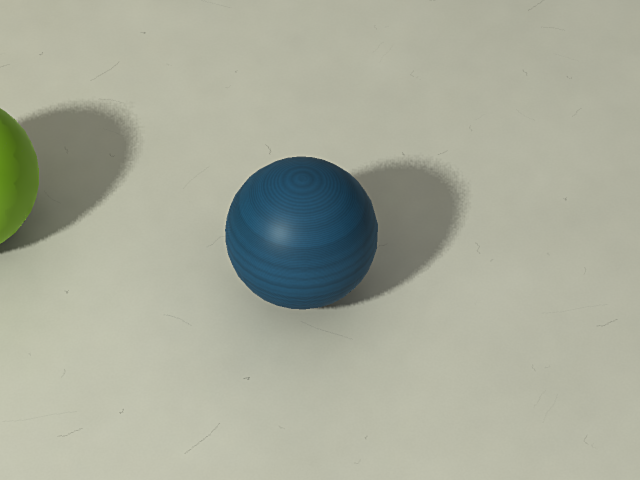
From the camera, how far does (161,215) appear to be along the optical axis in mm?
610

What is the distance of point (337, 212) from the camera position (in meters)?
0.541

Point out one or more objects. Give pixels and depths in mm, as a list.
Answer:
- ball (301,233): 537 mm

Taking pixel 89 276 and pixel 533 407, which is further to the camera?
pixel 89 276

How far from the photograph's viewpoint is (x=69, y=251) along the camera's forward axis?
0.596 metres

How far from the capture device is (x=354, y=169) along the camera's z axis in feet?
2.067

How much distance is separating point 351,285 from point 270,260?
34 mm

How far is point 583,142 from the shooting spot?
25.34 inches

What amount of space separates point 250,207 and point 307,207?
0.022m

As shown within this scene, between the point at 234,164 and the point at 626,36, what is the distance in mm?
195

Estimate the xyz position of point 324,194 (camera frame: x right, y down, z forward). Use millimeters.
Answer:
(2, -16, 542)

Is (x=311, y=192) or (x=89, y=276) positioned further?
(x=89, y=276)

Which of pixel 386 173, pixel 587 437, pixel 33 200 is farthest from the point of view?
pixel 386 173

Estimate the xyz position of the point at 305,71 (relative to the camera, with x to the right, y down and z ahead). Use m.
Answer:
(-0.006, -0.074, 0.672)

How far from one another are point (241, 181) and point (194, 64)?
77mm

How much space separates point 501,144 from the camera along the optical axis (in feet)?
2.106

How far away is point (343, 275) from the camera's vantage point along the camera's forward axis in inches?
21.54

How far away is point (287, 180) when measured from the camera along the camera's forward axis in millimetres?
545
